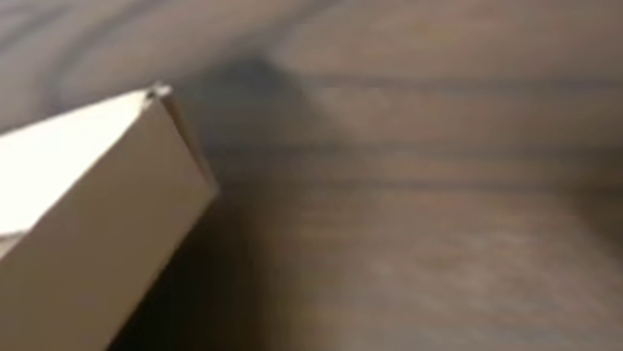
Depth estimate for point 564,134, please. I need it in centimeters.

17.4cm

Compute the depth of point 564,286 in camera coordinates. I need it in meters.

0.165m

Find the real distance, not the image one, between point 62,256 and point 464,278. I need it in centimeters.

10.5cm

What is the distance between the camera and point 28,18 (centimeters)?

30.7cm

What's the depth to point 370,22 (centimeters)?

21.3cm

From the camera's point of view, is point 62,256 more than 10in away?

No

